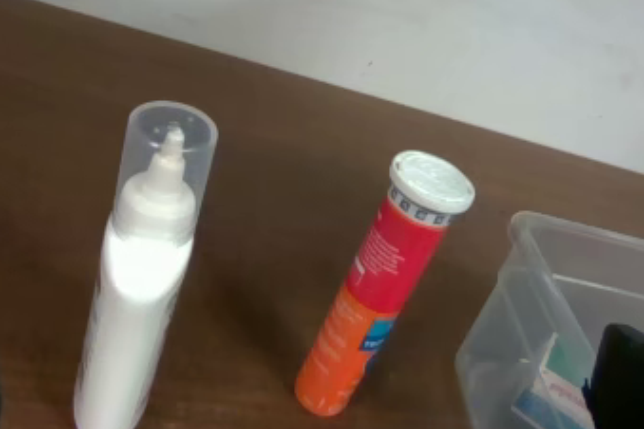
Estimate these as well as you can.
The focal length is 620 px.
[request] Poking the white bottle at pixel (173, 131) so it moves toward the image's vertical centre line: left or right side?
[reply] Left.
[request] In the camera's view, which way, left or right, should the white bottle at pixel (173, 131) be pushed to move it away from the gripper?
[reply] Left.
